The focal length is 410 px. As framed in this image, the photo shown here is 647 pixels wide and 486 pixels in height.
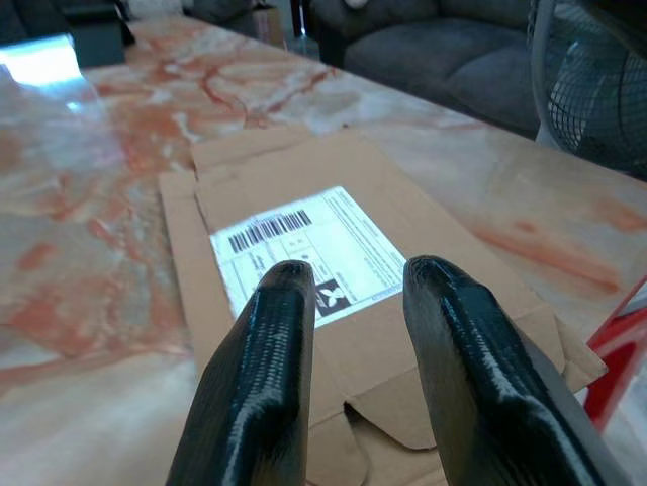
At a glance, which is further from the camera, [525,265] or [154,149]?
[154,149]

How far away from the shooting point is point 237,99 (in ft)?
1.591

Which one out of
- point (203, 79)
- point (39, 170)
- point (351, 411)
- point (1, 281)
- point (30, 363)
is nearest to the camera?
point (351, 411)

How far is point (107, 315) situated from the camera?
24.2 cm

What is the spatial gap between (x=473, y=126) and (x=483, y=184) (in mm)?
105

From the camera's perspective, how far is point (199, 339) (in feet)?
0.729

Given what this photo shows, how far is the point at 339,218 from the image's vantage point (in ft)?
0.951

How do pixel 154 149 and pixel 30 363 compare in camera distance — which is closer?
pixel 30 363

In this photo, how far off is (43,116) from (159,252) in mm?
351

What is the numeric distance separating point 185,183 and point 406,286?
286 mm

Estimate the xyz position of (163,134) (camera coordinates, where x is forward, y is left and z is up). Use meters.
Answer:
(0.429, 0.171, 0.112)

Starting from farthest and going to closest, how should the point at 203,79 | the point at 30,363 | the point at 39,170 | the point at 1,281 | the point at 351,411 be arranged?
the point at 203,79 → the point at 39,170 → the point at 1,281 → the point at 30,363 → the point at 351,411

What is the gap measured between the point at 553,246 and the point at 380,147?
0.559ft

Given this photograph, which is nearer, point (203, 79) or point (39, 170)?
point (39, 170)

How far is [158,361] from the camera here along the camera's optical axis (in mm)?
216

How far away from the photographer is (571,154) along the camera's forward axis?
38.9cm

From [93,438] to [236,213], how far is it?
0.166 metres

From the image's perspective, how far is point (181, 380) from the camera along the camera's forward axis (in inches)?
8.11

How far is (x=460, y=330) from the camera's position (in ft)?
0.216

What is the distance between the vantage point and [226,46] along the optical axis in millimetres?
681

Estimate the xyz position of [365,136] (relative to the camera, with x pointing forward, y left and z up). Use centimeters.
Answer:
(38.8, -3.6, 9.9)

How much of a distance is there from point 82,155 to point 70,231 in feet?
0.439

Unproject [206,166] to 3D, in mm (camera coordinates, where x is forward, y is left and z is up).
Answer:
(363, 106, 66)
